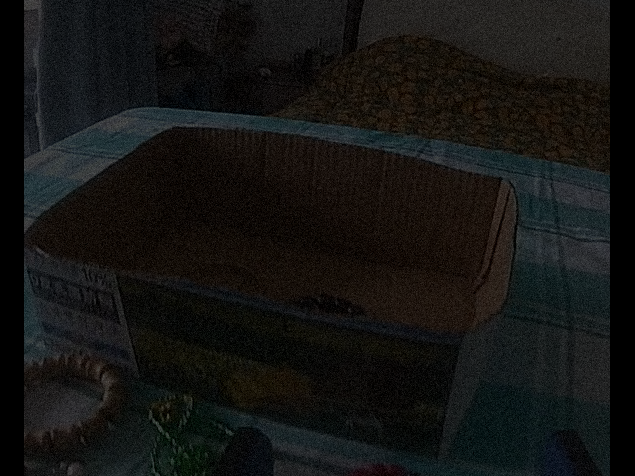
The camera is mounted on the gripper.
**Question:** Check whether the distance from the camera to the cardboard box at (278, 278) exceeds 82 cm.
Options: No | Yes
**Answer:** No

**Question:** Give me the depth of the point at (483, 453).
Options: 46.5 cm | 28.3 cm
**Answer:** 28.3 cm

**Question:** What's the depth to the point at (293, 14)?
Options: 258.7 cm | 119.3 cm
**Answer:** 258.7 cm

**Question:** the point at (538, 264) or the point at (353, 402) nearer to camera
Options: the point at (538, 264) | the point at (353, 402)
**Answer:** the point at (353, 402)

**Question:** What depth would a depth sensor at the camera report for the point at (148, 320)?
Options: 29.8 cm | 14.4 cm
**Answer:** 29.8 cm

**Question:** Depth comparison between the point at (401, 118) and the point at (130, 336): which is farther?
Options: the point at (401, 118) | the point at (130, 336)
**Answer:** the point at (401, 118)

